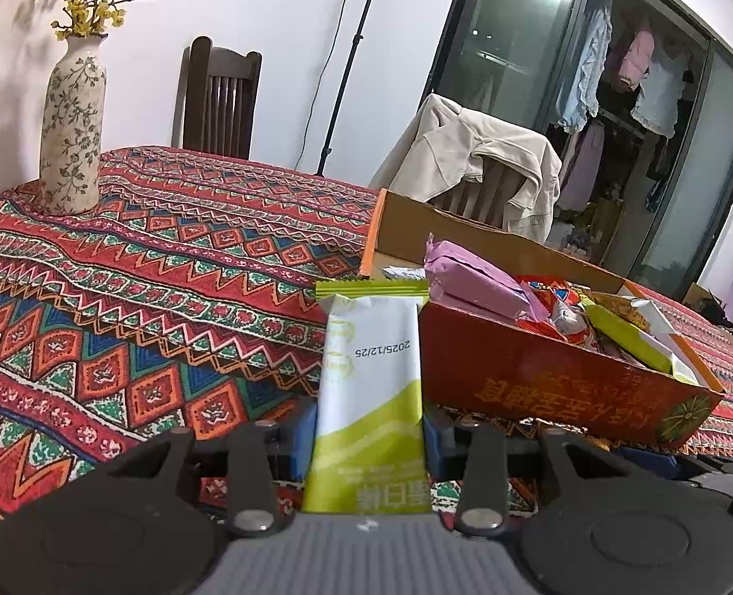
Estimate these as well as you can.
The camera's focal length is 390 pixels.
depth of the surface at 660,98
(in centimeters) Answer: 211.7 centimeters
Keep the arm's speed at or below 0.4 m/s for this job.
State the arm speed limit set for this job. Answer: The arm speed limit is 0.4 m/s.
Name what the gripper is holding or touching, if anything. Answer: A green and white wrapped snack bar
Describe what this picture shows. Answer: A gripper holds a wrapped item above a table with a colorful patterned cloth, with an open box of packaged snacks, a flower vase, chairs and a wardrobe of hanging clothes beyond.
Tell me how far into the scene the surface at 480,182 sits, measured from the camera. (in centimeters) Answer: 116.6 centimeters
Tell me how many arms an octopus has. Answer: An octopus has eight arms.
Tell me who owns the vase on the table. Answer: I can't tell who owns the vase from a photo.
